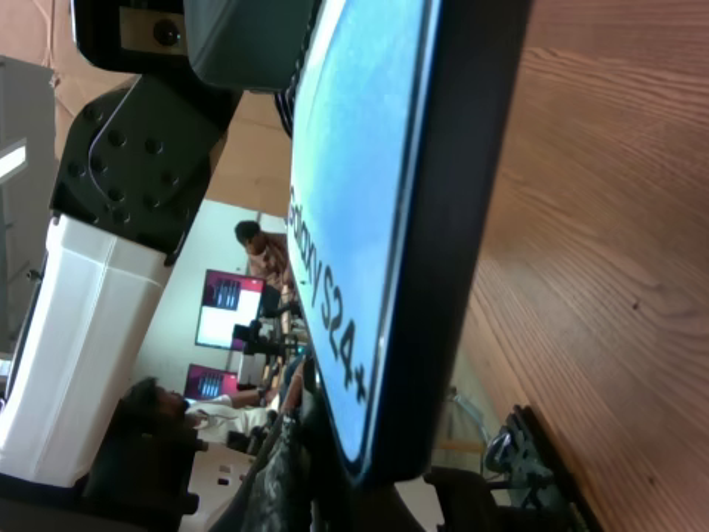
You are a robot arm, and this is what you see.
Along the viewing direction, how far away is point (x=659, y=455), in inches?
15.4in.

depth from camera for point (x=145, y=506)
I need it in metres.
0.283m.

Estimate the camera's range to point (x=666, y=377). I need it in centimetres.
39.8cm.

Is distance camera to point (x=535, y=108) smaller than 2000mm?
Yep.

